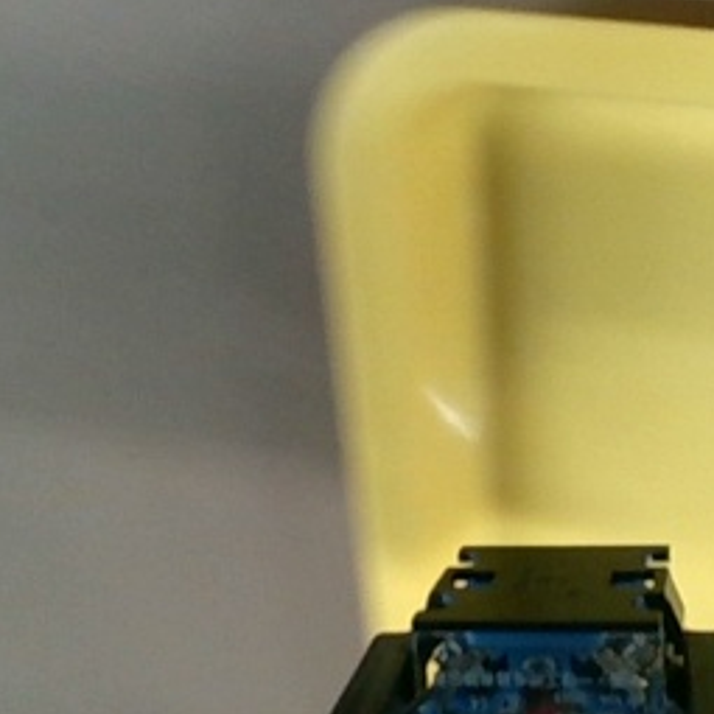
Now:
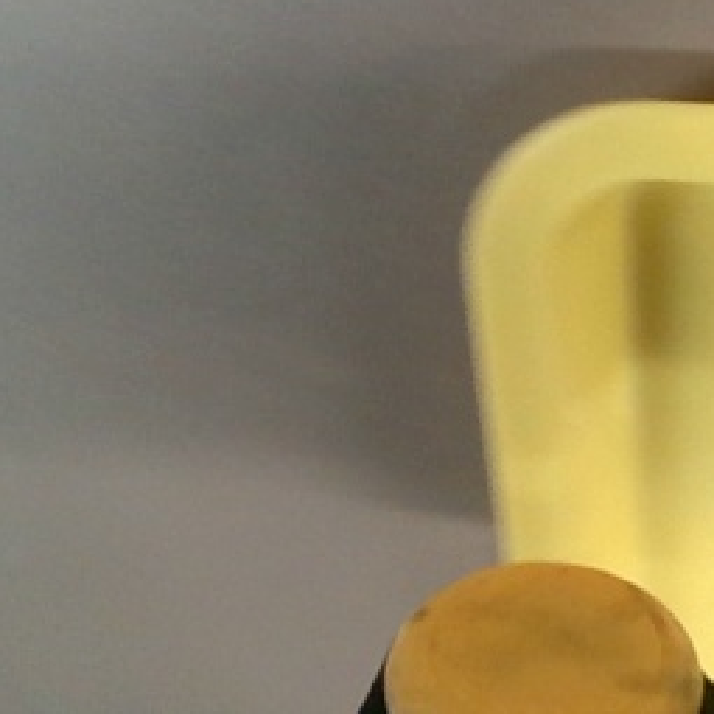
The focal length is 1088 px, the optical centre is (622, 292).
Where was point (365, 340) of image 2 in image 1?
[238, 251]
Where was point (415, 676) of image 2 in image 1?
moved
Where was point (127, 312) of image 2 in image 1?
[17, 219]
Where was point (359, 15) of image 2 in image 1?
out of view
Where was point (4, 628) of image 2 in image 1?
out of view
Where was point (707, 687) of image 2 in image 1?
on the gripper
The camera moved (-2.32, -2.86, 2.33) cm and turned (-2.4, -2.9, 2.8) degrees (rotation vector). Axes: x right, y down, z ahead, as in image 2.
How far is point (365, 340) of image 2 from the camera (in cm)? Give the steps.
Same point in image 1: (238, 251)
Lens distortion: small
Corrected for the turn = (238, 251) rotated by (2.4, 2.9, -2.8) degrees = (296, 224)
Shift in y = 224 − 340 = -116 px
Pixels from centre = 224 − 292 = -68 px
Depth = (focal length × move down − pixels from centre × move ahead) / shift = (1088 × (-2.86) − (-68) × 2.33) / (-116) = (-3111.68 − (-158.44)) / (-116) = -2953.24 / (-116) = 25.5 cm
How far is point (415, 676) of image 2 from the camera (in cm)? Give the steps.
Same point in image 1: it moved, so can't triangulate
Depth by eye ≈ 12.9 cm
